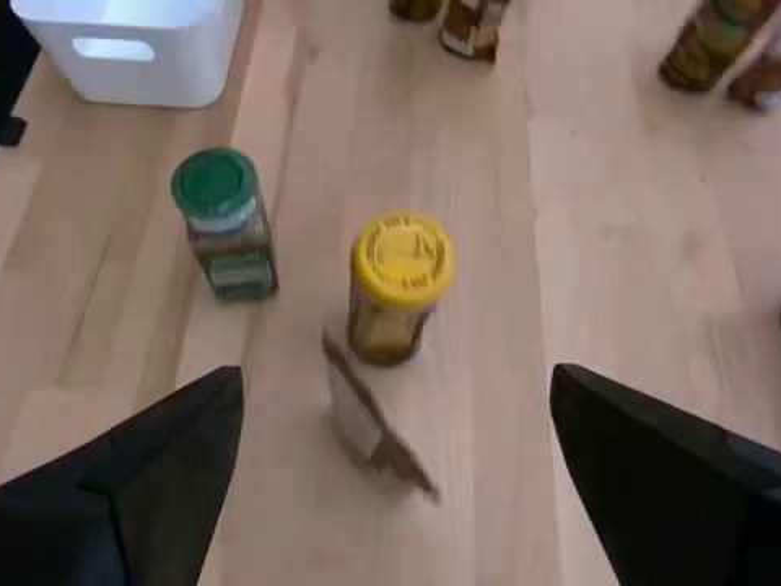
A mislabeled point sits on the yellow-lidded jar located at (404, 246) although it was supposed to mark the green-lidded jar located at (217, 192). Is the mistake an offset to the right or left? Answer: right
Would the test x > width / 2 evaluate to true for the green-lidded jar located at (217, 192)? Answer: no
